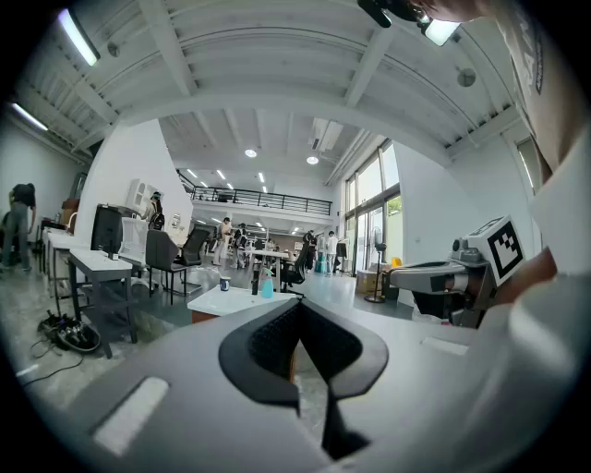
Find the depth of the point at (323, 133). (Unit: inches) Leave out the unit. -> 174
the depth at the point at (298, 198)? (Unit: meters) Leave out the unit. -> 6.95
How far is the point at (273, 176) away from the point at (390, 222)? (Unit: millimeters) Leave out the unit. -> 6168
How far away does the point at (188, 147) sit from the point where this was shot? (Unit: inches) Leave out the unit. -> 217
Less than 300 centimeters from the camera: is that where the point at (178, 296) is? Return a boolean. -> True
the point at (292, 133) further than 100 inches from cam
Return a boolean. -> True
